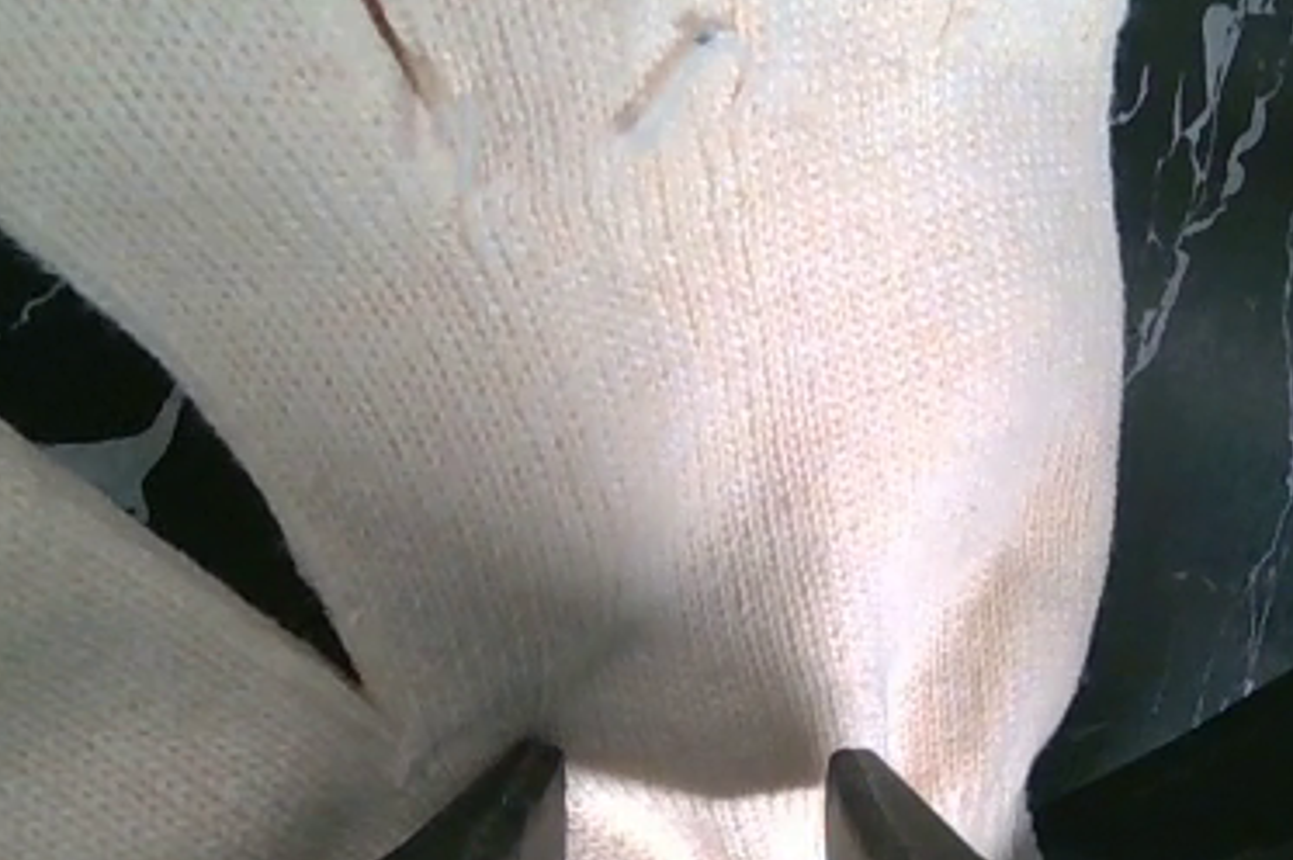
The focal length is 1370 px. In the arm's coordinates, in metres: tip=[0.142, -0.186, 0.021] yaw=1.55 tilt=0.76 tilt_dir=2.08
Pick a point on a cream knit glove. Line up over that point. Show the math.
Cream knit glove: pixel (577, 150)
Going straight down, the gripper lands at: (674, 765)
Gap right in the image ≈ -0.008 m
Gap up in the image ≈ 0.066 m
Image right, in the arm's axes = (cos(yaw), sin(yaw)) = (cos(1.55), sin(1.55)) = (0.021, 1.000)
Image up, in the arm's axes = (-sin(yaw), cos(yaw)) = (-1.000, 0.021)
Move = gap right * image right + gap up * image up = -0.008 * (0.021, 1.000) + 0.066 * (-1.000, 0.021) = (-0.066, -0.007) m
New position = tip + move = (0.142, -0.186) + (-0.066, -0.007) = (0.076, -0.193) m
Length of the move = sqrt((-0.066)^2 + (-0.007)^2) = 0.066 m
Lined up before moving (within 0.02 m)? 0.066 >= 0.02, so no
